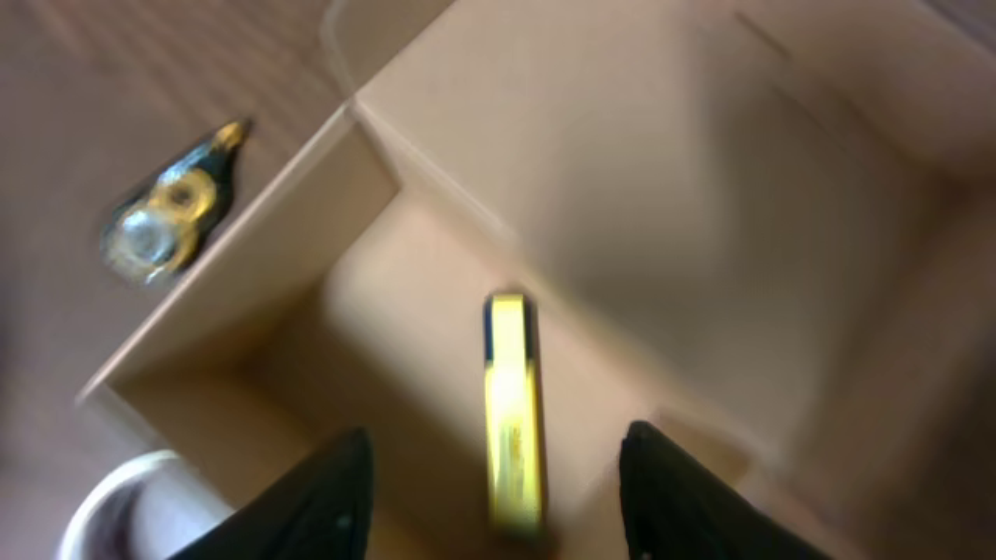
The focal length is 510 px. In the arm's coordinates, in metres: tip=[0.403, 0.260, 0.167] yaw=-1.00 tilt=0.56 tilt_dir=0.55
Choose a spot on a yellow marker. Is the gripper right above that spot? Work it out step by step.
Yellow marker: pixel (509, 341)
Spot straight below the gripper: (491, 388)
Error right in the image ≈ 0.008 m
Error up in the image ≈ 0.023 m
Image right, in the arm's axes = (cos(yaw), sin(yaw)) = (cos(-1.00), sin(-1.00)) = (0.540, -0.841)
Image up, in the arm's axes = (-sin(yaw), cos(yaw)) = (0.841, 0.540)
Move = error right × image right + error up × image up = 0.008 × (0.540, -0.841) + 0.023 × (0.841, 0.540) = (0.024, 0.006) m
New position = tip + move = (0.403, 0.260) + (0.024, 0.006) = (0.427, 0.266) m
Distance to move = √(0.024² + 0.006²) = 0.025 m
Lined up (within 0.02 m)? 0.025 ≥ 0.02, so no
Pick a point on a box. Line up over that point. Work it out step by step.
Box: pixel (593, 153)
Spot straight below the gripper: (491, 388)
Error right in the image ≈ 0.035 m
Error up in the image ≈ 0.089 m
Image right, in the arm's axes = (cos(yaw), sin(yaw)) = (cos(-1.00), sin(-1.00)) = (0.540, -0.841)
Image up, in the arm's axes = (-sin(yaw), cos(yaw)) = (0.841, 0.540)
Move = error right × image right + error up × image up = 0.035 × (0.540, -0.841) + 0.089 × (0.841, 0.540) = (0.094, 0.019) m
New position = tip + move = (0.403, 0.260) + (0.094, 0.019) = (0.497, 0.279) m
Distance to move = √(0.094² + 0.019²) = 0.096 m
Lined up before moving (within 0.02 m)? 0.096 ≥ 0.02, so no
